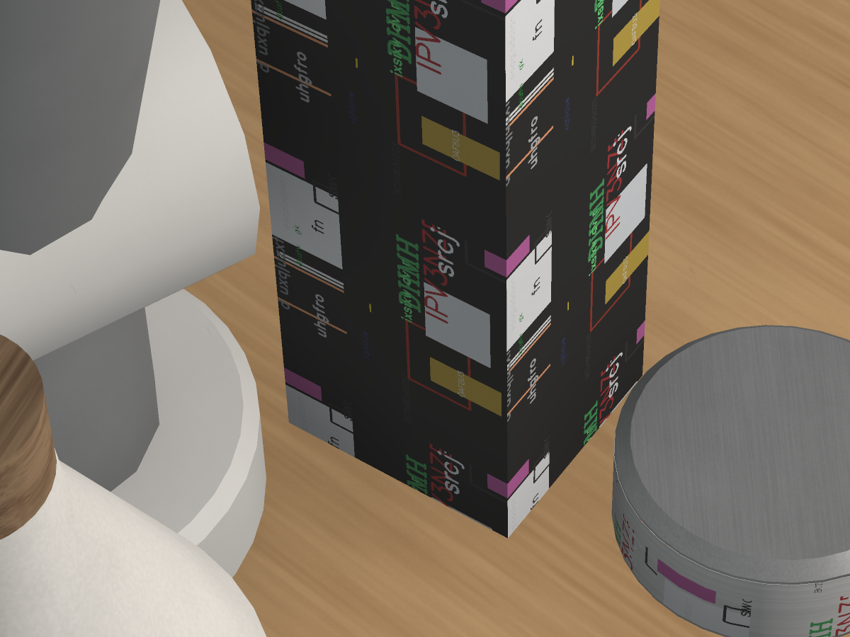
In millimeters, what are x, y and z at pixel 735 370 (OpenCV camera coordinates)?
(81, 14, 800)

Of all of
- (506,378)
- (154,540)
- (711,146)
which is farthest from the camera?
(711,146)

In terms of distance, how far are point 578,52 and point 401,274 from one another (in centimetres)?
8.1

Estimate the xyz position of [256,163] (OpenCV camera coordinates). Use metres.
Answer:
(-0.050, -0.046, 0.903)

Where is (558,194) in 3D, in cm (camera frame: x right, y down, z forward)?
(3.2, -3.0, 73.6)

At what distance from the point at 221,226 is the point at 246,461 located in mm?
94

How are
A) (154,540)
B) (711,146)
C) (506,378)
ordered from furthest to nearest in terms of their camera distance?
(711,146) → (506,378) → (154,540)

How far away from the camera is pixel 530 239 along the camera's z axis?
73.4cm

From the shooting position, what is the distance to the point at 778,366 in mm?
801

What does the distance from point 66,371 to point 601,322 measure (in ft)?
0.484

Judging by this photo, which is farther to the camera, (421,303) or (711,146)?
(711,146)

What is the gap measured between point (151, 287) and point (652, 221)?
0.210m

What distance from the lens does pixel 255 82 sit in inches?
36.44

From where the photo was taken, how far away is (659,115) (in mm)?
912

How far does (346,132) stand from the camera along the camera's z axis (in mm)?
731

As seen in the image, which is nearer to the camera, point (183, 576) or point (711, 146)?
point (183, 576)

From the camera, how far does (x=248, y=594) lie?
800 millimetres

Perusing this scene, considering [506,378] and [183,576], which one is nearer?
[183,576]

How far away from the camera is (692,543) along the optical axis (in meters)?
0.766

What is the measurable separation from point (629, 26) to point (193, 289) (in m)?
0.192

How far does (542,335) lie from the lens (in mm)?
767

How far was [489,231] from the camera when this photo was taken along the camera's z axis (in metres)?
0.723

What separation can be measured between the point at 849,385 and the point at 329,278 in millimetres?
139
